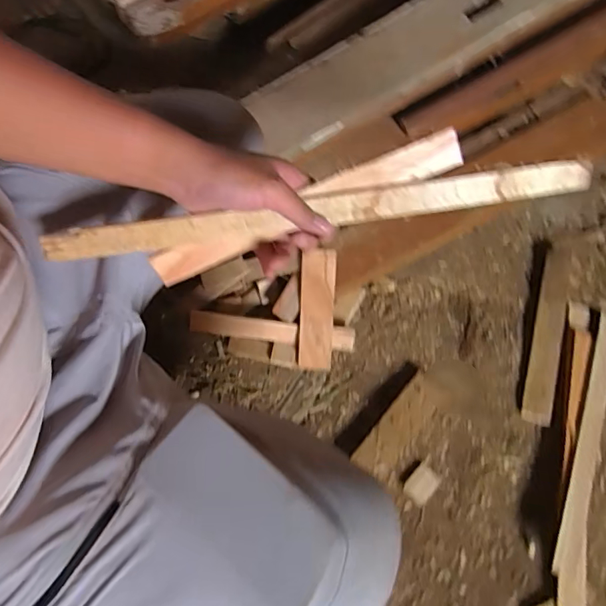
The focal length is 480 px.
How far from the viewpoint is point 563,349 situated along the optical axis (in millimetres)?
813

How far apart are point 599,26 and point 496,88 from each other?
0.607 ft

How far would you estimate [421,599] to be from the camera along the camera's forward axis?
0.69m

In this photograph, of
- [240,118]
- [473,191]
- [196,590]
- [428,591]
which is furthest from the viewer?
[428,591]

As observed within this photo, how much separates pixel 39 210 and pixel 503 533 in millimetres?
722

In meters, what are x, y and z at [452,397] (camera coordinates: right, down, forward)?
(0.227, 0.139, 0.787)

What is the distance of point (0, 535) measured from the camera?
0.34 meters

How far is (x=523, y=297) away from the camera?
85.2 cm

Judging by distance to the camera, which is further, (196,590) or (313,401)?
(313,401)

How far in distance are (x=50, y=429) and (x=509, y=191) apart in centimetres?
44.4

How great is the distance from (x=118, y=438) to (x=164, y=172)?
0.711 feet

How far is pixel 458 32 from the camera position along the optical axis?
2.302ft

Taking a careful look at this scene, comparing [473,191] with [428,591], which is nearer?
[473,191]

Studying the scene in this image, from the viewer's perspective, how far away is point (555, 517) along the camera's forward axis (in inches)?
28.39

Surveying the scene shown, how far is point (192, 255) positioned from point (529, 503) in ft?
1.98

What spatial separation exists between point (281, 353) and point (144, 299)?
30.0 centimetres

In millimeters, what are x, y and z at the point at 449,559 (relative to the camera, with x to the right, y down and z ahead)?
(192, 336, 709)

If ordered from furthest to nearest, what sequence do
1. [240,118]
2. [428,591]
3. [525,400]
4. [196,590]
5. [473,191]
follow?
[525,400] → [428,591] → [240,118] → [473,191] → [196,590]

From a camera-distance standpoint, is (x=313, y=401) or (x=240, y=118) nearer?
(x=240, y=118)

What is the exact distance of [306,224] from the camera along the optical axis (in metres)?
0.41

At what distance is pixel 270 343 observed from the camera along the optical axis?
0.80 meters

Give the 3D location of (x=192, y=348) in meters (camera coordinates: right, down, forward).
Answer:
(-0.185, 0.070, 0.793)

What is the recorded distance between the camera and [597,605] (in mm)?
701
